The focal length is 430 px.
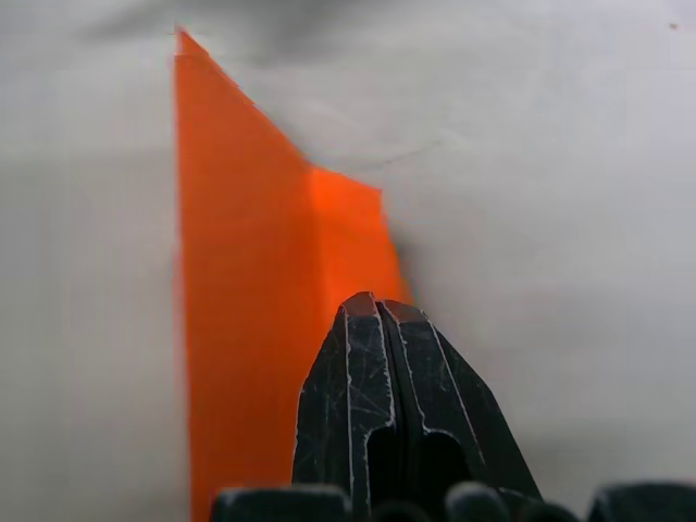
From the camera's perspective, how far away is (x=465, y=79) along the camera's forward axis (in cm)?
16.7

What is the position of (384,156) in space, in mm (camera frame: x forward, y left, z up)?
(153, -13, 37)

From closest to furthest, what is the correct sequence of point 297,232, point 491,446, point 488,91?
point 491,446
point 297,232
point 488,91

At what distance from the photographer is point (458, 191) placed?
0.148 m

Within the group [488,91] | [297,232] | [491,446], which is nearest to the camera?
[491,446]

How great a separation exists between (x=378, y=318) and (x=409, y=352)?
0.010 m

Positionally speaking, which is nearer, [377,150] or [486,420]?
[486,420]

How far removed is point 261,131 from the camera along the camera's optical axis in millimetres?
122

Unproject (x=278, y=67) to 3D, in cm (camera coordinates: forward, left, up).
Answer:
(16.3, 2.7, 7.3)

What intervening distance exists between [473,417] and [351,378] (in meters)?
0.019

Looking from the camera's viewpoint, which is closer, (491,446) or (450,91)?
(491,446)

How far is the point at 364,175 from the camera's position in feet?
0.492

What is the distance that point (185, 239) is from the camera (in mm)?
94

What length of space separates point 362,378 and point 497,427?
0.067 ft

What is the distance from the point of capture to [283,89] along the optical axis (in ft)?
0.528

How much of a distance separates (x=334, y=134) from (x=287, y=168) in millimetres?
37

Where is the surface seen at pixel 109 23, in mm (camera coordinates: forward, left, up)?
(166, 95, 93)

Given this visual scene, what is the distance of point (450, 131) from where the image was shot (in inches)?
6.22

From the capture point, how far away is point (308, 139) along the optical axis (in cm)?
15.5

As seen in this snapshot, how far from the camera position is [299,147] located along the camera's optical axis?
0.507 ft

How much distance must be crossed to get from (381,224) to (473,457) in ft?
0.275

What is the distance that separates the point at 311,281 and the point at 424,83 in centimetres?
9.5

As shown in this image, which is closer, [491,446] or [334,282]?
[491,446]
